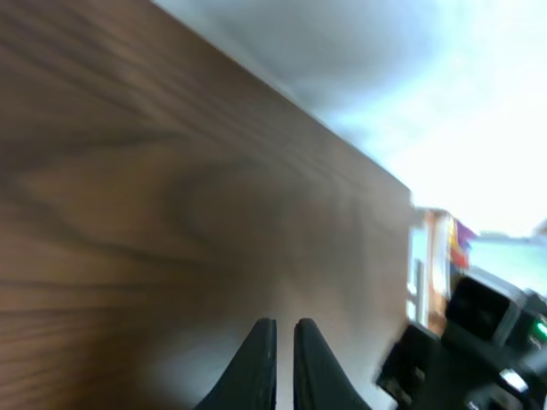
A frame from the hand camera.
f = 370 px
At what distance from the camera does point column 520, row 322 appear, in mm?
283 mm

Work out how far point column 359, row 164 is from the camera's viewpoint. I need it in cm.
54.3 cm

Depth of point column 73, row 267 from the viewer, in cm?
16.7 cm

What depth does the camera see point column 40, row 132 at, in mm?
154 mm

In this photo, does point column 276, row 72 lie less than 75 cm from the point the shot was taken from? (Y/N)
Y

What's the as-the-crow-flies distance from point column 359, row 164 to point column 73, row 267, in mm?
442 mm

